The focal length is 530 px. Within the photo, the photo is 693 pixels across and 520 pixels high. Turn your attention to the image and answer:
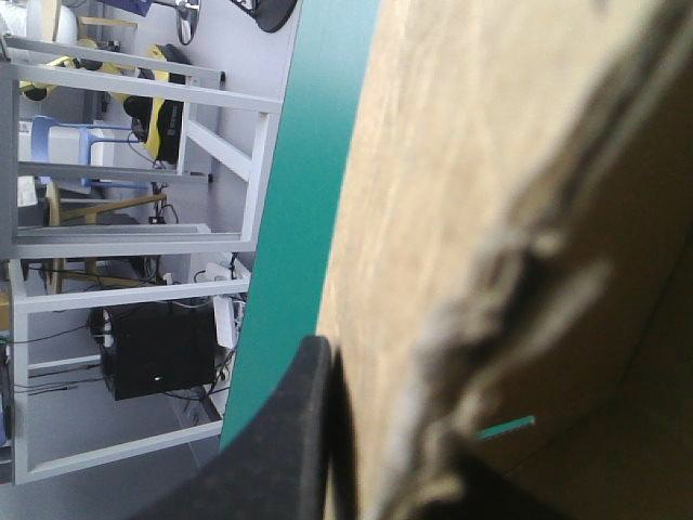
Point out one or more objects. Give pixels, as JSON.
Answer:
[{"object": "board", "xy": [486, 164]}]

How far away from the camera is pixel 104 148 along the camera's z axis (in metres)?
3.012

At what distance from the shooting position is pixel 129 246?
5.917 feet

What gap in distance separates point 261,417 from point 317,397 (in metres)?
0.010

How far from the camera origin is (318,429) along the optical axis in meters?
0.080

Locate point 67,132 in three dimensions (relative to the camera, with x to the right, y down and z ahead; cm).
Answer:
(-153.8, -56.5, 303.5)

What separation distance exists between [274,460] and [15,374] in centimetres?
194.2

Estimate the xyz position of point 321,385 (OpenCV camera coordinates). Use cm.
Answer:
(-0.4, 2.6, 9.3)

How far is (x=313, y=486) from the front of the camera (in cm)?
6.5

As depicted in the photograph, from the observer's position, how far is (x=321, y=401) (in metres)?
0.088

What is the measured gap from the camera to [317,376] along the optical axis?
0.312 feet

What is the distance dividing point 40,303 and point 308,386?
1.836m

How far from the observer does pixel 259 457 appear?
2.82 inches

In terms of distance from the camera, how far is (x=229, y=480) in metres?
0.066

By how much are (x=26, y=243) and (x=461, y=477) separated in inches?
74.06
